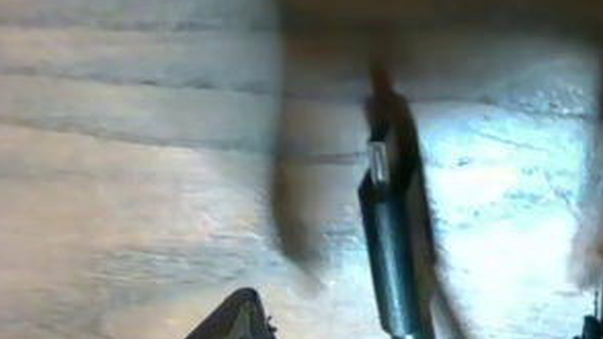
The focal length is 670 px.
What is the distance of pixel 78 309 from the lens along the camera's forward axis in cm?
13.1

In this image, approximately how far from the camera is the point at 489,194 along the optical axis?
9.3 cm

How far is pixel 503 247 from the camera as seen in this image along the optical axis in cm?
9.9

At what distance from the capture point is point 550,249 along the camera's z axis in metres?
0.10

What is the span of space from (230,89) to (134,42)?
1.4 centimetres

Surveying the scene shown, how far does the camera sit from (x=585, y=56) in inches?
3.02

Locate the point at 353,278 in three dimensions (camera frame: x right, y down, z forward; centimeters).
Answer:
(0.9, 1.7, 11.0)

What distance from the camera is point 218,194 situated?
0.10 m

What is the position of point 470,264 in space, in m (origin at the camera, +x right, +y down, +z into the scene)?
(0.026, 0.015, 0.102)

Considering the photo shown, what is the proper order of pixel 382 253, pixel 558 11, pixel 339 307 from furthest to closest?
pixel 339 307, pixel 382 253, pixel 558 11

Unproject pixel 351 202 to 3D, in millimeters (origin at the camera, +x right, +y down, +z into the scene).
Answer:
(8, 5, 100)

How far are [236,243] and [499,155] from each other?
0.148 ft

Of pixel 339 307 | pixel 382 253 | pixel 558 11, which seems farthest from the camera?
pixel 339 307

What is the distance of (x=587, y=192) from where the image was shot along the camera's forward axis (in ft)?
0.29

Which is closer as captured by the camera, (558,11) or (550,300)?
(558,11)

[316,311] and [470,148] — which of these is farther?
[316,311]

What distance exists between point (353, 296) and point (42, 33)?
0.201 ft

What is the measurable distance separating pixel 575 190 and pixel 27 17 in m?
0.08

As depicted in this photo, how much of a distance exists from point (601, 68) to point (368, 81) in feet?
0.10

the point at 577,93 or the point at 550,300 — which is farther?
the point at 550,300

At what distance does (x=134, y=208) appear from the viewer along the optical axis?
4.38 inches

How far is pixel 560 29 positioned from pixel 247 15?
39 mm

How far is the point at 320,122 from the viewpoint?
92 mm
